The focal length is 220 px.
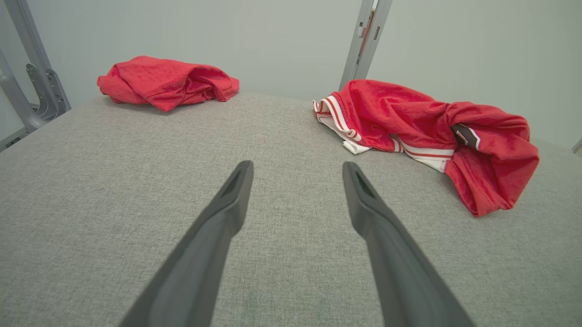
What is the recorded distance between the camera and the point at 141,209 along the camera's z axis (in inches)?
7.55

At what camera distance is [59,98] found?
2.397ft

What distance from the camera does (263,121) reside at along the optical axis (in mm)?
333

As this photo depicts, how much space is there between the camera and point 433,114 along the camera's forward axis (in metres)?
0.284

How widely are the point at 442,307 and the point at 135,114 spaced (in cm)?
38.1

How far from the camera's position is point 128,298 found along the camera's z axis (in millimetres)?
143

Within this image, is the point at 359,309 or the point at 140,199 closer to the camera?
the point at 359,309

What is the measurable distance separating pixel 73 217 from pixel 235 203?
19.3 centimetres

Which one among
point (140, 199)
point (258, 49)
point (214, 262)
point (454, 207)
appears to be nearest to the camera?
point (214, 262)

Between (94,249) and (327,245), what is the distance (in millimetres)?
183

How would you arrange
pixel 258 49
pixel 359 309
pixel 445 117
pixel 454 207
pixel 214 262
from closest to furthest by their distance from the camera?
1. pixel 214 262
2. pixel 359 309
3. pixel 454 207
4. pixel 445 117
5. pixel 258 49

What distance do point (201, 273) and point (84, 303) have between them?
0.149 m

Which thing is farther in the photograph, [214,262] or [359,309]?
[359,309]

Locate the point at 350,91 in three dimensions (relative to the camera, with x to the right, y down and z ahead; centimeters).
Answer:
(8.7, -9.4, 32.1)

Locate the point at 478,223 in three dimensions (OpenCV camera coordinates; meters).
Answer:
(0.203, 0.073, 0.231)

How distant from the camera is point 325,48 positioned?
0.661 meters

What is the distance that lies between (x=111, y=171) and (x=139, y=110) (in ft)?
0.454

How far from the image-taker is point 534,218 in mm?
250

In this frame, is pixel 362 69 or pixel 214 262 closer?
pixel 214 262

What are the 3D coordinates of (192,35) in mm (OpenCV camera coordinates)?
(-288, -354, 645)

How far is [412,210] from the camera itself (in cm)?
23.1

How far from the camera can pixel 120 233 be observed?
17.3 cm

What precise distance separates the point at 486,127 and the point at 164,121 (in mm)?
410
